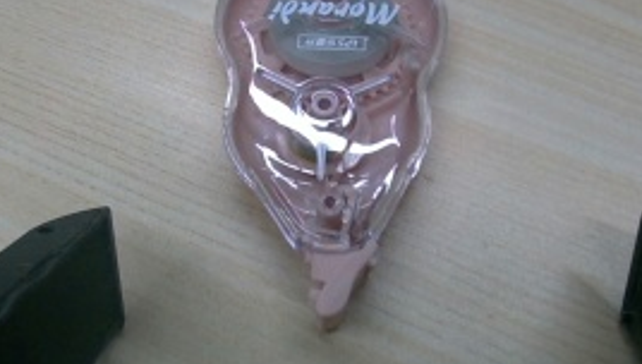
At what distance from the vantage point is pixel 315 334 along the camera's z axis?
98 mm

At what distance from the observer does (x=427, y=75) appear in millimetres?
115

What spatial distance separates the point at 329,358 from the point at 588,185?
66 millimetres

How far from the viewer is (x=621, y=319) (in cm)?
9.8

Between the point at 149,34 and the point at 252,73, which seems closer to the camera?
the point at 252,73

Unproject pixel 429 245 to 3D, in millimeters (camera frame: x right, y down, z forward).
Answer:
(22, 13, 105)

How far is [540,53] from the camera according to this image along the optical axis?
0.128 meters

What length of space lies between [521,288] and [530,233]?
12 mm

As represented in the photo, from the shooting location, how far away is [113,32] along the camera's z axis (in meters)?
0.133

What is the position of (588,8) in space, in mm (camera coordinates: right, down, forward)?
(70, -45, 135)

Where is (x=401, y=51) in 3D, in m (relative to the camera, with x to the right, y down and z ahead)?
(0.017, -0.028, 0.112)

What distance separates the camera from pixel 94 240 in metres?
0.076

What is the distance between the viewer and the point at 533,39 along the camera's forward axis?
13.0 cm

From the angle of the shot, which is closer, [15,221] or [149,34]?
[15,221]

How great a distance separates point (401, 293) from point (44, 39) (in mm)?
107

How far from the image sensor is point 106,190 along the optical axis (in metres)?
0.112

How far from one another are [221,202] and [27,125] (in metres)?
0.050

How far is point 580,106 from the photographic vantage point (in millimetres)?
121

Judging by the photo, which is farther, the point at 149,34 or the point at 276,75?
the point at 149,34

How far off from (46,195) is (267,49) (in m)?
0.057

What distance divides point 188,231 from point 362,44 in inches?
2.11
